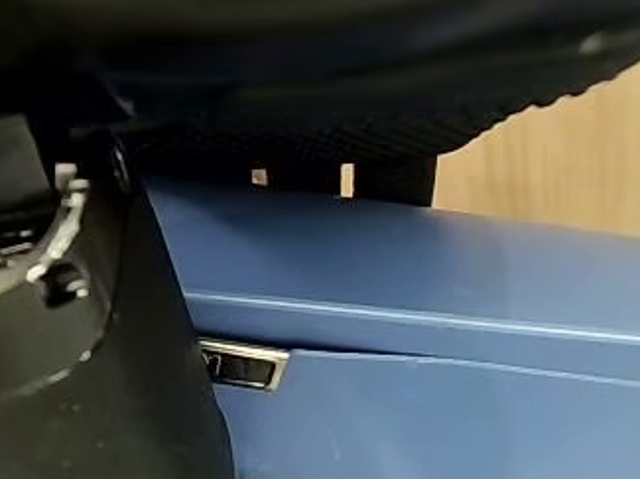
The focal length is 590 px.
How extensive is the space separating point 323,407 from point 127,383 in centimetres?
3.9

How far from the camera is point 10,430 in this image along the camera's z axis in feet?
0.18

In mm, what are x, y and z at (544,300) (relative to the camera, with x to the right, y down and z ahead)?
(31, 9, 88)

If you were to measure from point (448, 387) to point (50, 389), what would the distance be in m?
0.06

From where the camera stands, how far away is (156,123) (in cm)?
6.0

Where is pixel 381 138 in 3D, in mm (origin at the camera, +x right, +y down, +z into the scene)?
(7, -12, 78)

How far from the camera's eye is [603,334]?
85mm

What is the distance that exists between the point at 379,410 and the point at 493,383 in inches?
0.66

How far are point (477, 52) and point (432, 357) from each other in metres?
0.04

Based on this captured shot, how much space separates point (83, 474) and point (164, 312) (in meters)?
0.02

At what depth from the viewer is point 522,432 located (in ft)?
0.31

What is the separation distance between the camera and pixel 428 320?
3.27 inches

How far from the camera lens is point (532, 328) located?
8.4 cm

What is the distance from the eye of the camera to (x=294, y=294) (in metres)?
0.08

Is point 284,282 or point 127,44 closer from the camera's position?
point 127,44

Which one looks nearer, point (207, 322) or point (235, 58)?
point (235, 58)

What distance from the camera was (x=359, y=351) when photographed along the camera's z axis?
85 mm

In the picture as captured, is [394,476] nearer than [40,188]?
No

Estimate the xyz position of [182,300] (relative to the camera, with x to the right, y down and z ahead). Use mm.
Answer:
(-17, 7, 70)

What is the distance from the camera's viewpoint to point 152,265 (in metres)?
0.06

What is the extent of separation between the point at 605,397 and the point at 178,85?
0.241ft
